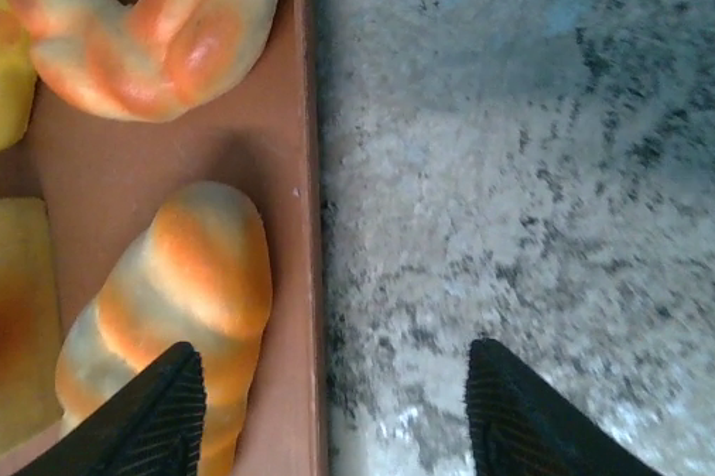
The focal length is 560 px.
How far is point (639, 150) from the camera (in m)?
0.122
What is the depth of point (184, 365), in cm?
8.4
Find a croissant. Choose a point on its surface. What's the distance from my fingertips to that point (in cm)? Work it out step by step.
Where the fingertips would meet: at (335, 369), depth ≈ 9.6 cm
Croissant: at (178, 284), depth ≈ 14.8 cm
Forward = object depth - fingertip depth = 14.8 - 9.6 = 5.2 cm
Right of the fingertips ≈ -4.1 cm
Down from the fingertips ≈ -0.5 cm
Distance = sqrt(forward^2 + right^2 + down^2) = sqrt(5.2^2 + (-4.1)^2 + (-0.5)^2) = 6.6 cm
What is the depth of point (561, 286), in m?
0.130
